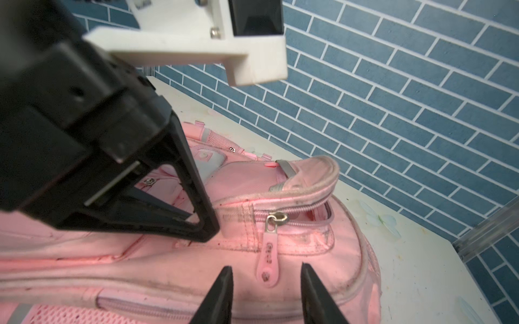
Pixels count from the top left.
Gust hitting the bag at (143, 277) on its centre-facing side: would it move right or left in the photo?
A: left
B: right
A: left
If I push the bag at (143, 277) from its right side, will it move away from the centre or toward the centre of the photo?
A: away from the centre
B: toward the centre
A: away from the centre
